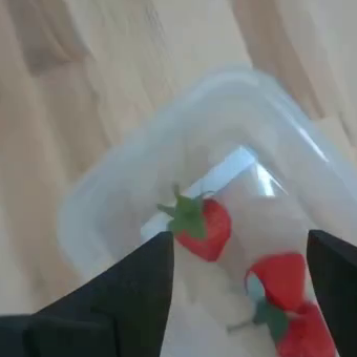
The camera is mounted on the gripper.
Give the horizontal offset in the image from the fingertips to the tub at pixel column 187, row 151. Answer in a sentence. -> With respect to the gripper tips, the lateral displacement of the tub at pixel column 187, row 151 is 2.4 centimeters left.
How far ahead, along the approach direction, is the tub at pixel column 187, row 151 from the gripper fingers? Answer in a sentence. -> Looking down the gripper's axis, the fingertips are behind the tub at pixel column 187, row 151 by 10.7 centimeters.
